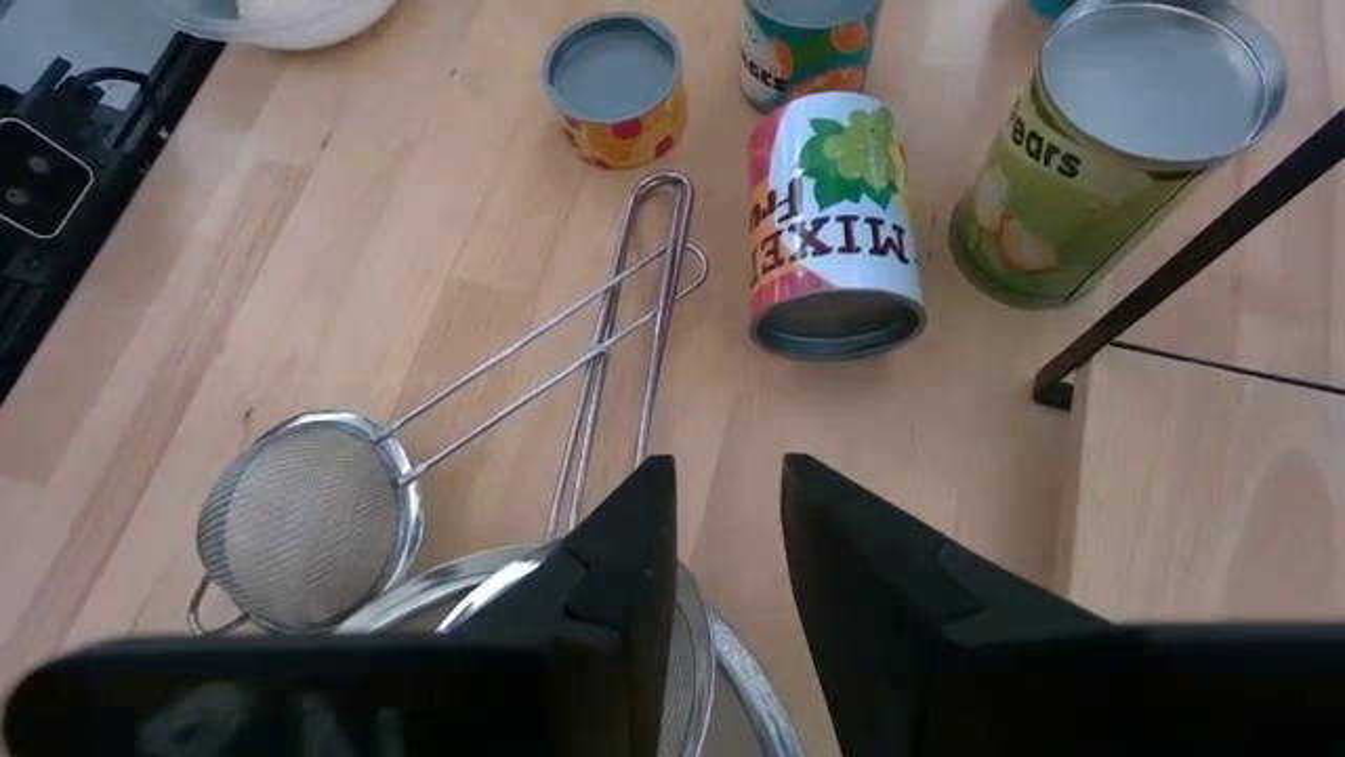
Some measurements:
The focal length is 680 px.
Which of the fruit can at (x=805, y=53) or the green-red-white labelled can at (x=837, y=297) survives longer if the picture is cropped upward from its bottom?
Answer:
The fruit can.
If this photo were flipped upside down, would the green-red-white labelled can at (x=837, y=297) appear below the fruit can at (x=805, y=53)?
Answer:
No.
